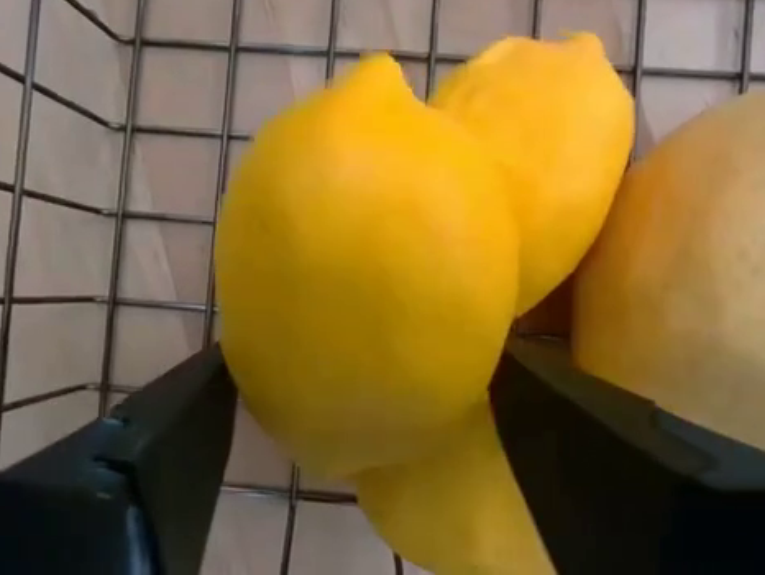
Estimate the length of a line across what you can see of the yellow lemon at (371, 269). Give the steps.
Real size ≈ 5.4 cm
Edge pixels: (229, 363), (501, 185)
Apparent size = √((501 − 229)² + (363 − 185)²) = 325 px
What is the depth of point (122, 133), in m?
0.161
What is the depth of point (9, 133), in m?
0.163
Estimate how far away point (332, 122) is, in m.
0.080
